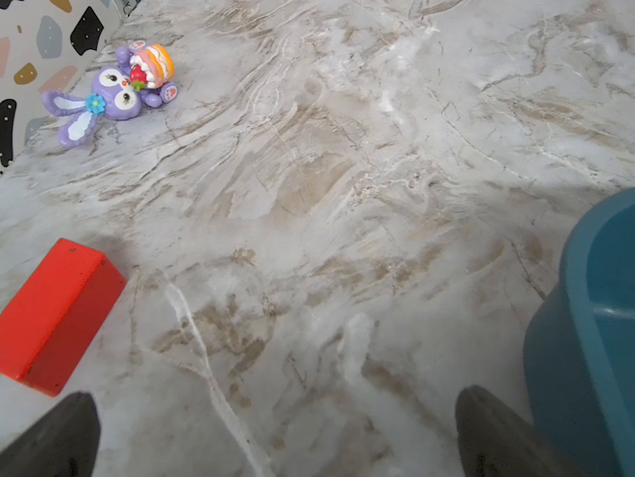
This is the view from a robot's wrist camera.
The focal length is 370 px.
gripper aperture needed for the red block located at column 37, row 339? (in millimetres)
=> Maybe 39mm.
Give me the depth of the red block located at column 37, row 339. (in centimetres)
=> The camera is 15.7cm from the red block located at column 37, row 339.
